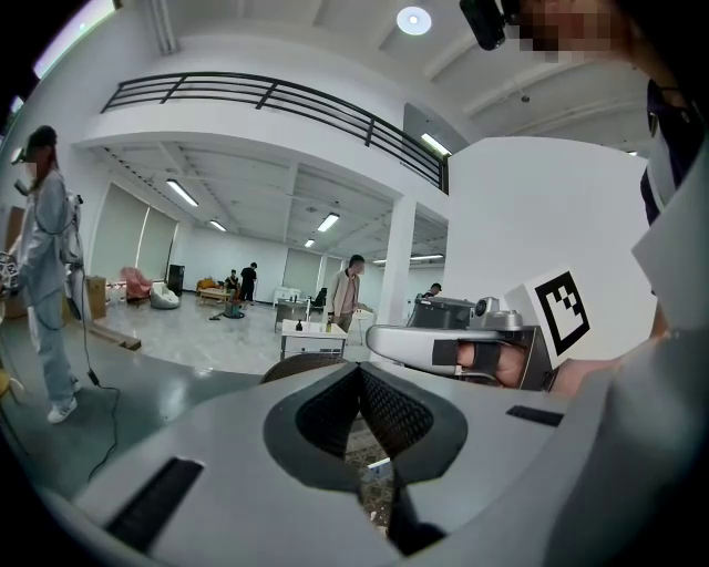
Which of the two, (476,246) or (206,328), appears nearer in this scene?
(476,246)

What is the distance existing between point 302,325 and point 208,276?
5215 millimetres

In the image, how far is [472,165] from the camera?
6.424 feet

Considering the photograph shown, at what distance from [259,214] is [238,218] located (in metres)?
1.046

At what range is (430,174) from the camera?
2522mm

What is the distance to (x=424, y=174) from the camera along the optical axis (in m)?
2.363

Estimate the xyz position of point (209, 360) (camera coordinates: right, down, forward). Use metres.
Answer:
(-1.923, 1.040, 1.681)

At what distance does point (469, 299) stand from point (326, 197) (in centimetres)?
278.8

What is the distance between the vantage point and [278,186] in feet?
8.075

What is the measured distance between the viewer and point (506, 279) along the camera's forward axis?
1.543m

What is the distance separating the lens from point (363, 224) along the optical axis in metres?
3.730

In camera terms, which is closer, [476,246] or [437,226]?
[476,246]

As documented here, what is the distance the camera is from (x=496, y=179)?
5.382 ft

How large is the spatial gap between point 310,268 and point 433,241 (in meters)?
3.682

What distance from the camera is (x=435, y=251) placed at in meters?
4.405

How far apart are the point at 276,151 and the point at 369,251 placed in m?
4.126

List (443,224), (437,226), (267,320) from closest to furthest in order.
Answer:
(443,224), (437,226), (267,320)

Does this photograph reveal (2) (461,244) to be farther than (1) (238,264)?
No

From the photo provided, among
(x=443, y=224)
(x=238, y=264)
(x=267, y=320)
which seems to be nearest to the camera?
(x=443, y=224)

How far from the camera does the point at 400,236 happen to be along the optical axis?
1.968 meters

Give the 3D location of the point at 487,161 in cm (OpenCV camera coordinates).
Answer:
(191.9, -175.7, 172.5)

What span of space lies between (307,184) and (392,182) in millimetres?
1376

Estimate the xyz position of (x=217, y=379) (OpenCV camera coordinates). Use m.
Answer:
(-1.216, 0.861, 1.107)
